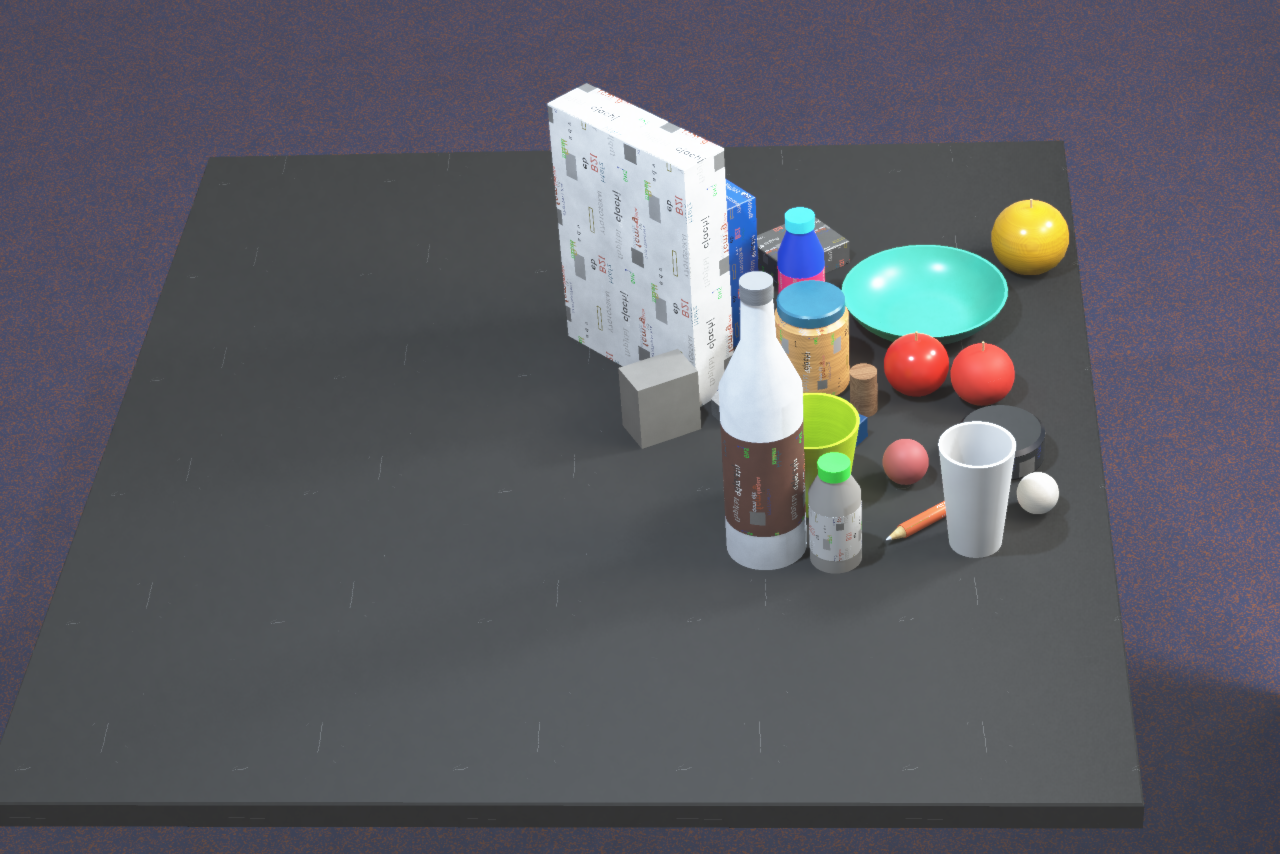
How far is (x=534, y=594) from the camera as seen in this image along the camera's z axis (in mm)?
2552

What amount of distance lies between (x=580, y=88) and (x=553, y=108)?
1.65 inches

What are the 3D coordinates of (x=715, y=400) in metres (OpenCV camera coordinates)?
(0.076, -0.027, 2.746)

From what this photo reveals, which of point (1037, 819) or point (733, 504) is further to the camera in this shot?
point (733, 504)

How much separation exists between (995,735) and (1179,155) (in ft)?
8.50

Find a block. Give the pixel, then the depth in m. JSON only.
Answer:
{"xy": [660, 398], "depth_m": 2.697}

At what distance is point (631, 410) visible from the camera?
2716 millimetres

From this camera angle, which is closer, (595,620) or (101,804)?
(101,804)

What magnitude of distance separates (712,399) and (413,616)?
40.7cm

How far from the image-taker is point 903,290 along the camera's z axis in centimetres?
290.7

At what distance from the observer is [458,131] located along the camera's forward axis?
497.6 centimetres

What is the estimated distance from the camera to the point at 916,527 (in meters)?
2.58

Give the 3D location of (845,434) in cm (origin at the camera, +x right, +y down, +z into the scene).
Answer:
(19.7, 0.7, 262.1)

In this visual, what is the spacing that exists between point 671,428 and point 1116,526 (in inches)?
55.48

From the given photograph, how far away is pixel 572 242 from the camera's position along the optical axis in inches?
110.21

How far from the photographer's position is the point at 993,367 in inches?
106.66

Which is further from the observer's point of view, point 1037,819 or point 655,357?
point 655,357

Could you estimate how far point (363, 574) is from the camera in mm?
2590

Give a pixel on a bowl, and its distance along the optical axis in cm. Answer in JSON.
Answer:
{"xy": [925, 292], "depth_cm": 290.6}
